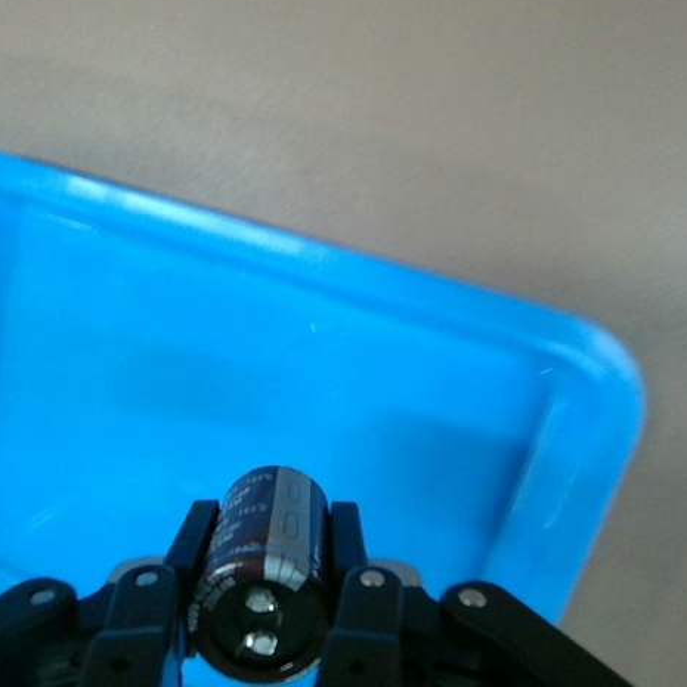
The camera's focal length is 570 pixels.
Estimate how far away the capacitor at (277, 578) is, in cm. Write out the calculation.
Physical size ≈ 2.8 cm
Opposite edges: (207, 555), (327, 595)
Size in the image = √((327 - 207)² + (595 - 555)²) = 126 px
Distance = focal length · physical size / size in the image = 570 · 2.8 / 126 = 12.7 cm
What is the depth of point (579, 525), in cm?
21.9
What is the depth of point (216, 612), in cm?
11.9
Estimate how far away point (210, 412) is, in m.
0.270
